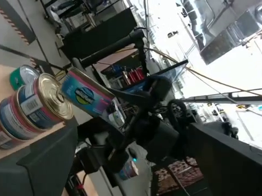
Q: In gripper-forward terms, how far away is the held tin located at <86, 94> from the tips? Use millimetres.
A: 152
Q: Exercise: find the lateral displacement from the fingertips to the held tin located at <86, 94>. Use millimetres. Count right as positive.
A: -57
